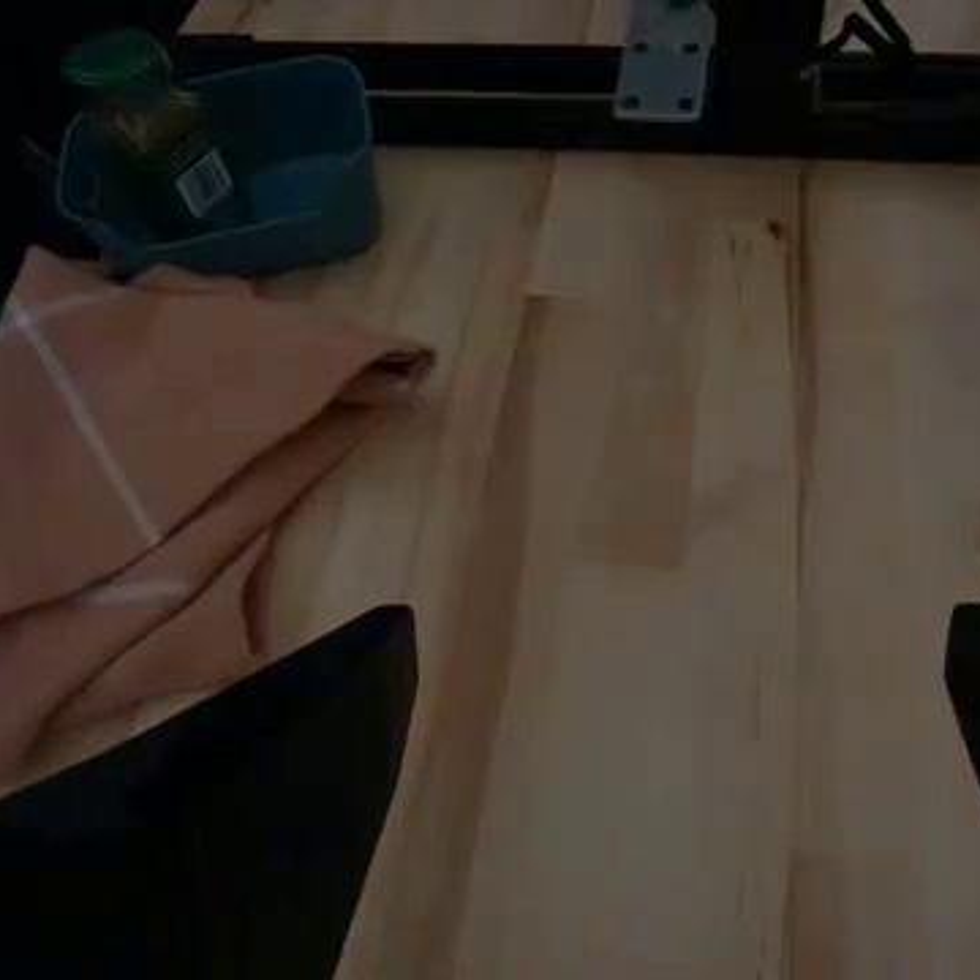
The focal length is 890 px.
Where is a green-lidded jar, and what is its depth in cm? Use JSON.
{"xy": [148, 118], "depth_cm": 41.6}
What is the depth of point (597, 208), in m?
0.49
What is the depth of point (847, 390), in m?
0.42
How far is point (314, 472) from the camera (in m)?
0.39
